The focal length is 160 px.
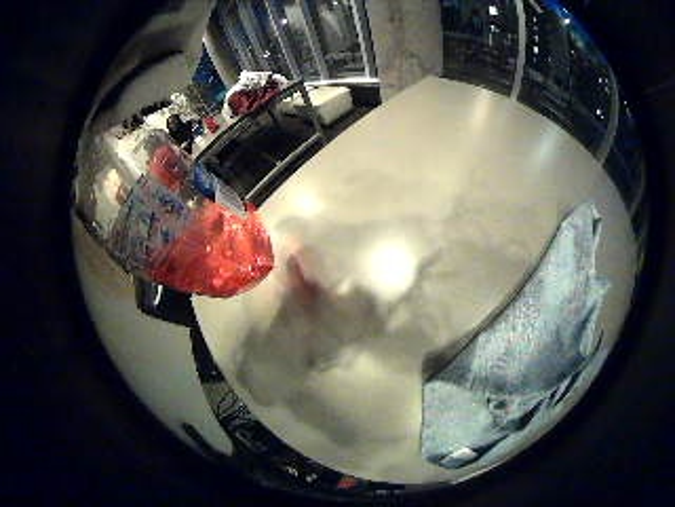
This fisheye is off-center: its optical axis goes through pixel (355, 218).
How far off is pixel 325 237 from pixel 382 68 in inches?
60.43

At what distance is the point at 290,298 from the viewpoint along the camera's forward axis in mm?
152

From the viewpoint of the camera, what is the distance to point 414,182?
8.11 inches

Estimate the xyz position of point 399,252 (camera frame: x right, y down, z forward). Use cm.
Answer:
(4.2, 4.2, 16.1)

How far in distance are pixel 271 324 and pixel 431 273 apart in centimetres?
18.1

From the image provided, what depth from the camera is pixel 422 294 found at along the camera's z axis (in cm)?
13.4

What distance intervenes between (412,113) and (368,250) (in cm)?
31.4

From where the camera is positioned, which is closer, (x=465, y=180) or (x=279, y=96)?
(x=465, y=180)

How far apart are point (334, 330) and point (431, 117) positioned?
1.292 feet

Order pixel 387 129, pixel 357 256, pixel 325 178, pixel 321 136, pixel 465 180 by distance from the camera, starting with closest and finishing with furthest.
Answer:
pixel 357 256 → pixel 465 180 → pixel 325 178 → pixel 387 129 → pixel 321 136

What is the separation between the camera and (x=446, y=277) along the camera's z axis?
13.8 cm

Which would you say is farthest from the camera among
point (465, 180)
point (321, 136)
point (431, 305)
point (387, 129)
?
point (321, 136)

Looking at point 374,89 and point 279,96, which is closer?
point 279,96

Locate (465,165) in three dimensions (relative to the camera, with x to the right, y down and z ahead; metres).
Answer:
(0.158, -0.069, 0.206)

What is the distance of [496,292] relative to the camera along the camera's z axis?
0.116 metres

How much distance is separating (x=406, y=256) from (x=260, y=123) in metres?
2.935

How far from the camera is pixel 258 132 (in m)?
2.047

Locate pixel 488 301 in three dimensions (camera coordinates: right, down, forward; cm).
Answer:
(12.6, 8.7, 11.4)

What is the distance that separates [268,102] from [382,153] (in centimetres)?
106.1

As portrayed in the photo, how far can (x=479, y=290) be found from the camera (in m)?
0.122

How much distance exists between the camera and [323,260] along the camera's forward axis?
0.171 m

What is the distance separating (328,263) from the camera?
16.9cm
